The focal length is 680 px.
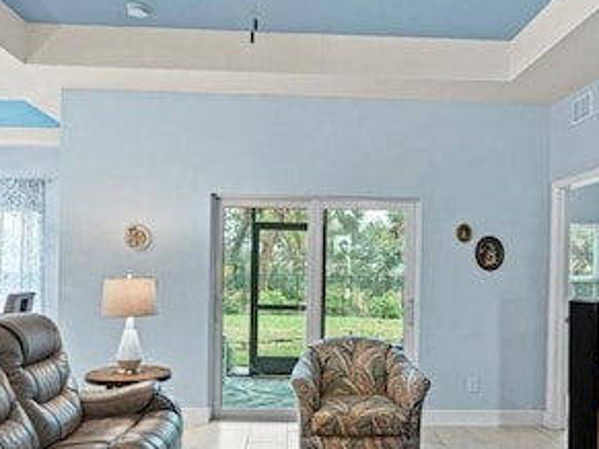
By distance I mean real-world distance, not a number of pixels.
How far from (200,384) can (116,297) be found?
4.69 ft

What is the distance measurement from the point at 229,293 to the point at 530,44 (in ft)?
10.3

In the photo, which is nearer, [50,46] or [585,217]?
[50,46]

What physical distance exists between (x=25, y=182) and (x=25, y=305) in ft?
6.71

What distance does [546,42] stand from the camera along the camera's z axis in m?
4.54

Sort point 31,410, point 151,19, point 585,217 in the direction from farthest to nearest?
1. point 585,217
2. point 151,19
3. point 31,410

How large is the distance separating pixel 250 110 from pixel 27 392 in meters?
3.15

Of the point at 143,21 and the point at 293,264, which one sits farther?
the point at 293,264

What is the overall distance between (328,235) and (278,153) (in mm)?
831

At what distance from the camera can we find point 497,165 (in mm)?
5966

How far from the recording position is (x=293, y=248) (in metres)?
6.05

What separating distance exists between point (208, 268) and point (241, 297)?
0.42m

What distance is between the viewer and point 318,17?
15.9ft

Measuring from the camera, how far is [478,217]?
5938 mm

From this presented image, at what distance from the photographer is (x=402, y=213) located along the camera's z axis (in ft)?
19.7

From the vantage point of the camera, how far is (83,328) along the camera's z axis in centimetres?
580

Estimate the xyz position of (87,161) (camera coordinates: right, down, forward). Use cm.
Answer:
(-177, -52, 585)

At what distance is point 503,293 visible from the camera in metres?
5.91

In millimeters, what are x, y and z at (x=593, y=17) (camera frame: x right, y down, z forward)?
(1662, -1160, 3880)

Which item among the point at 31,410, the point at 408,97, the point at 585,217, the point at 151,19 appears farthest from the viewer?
the point at 585,217

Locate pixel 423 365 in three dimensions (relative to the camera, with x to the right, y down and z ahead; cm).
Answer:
(108, 123, 585)

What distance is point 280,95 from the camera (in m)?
5.90

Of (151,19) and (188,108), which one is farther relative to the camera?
(188,108)
